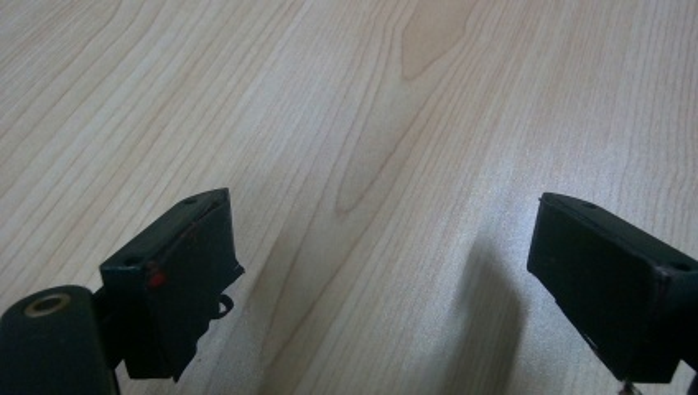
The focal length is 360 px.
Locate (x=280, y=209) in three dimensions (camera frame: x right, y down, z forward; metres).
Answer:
(-0.022, 0.004, 0.117)

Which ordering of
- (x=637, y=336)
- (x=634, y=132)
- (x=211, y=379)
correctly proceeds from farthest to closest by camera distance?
1. (x=634, y=132)
2. (x=211, y=379)
3. (x=637, y=336)

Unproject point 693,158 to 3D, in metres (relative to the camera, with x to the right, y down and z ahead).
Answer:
(0.117, -0.013, 0.121)

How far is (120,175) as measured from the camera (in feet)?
0.407

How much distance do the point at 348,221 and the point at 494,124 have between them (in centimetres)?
6.3

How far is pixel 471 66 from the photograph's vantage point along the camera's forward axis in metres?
0.137

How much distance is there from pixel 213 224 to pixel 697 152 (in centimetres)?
15.6

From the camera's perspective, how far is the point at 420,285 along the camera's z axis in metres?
0.107

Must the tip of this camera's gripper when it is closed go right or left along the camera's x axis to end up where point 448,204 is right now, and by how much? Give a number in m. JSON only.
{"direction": "right", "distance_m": 0.023}

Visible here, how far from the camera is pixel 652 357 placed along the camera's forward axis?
0.206 ft

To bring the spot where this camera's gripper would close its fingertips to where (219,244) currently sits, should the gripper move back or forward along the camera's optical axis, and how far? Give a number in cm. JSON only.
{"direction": "back", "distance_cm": 3.1}

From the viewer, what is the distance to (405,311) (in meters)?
0.105

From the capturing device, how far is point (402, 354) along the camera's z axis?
101 mm

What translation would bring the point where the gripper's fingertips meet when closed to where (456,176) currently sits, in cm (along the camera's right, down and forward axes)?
(2.7, -1.4, 0.7)

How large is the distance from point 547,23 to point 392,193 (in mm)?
99

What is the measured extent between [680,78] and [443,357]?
0.448 ft

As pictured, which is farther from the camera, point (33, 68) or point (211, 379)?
point (33, 68)

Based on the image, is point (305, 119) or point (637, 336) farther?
point (305, 119)

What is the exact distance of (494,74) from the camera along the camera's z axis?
0.444 feet

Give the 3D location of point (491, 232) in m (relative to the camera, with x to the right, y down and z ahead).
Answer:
(0.045, 0.011, 0.113)

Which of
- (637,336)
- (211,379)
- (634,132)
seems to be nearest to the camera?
(637,336)

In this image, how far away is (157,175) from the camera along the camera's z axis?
124mm

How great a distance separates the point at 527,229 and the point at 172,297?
101 mm

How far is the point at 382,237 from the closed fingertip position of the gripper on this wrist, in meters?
0.005

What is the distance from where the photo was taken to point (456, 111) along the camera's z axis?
13.0cm

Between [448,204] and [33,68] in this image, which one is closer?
[448,204]

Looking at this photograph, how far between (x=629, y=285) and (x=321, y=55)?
122 mm
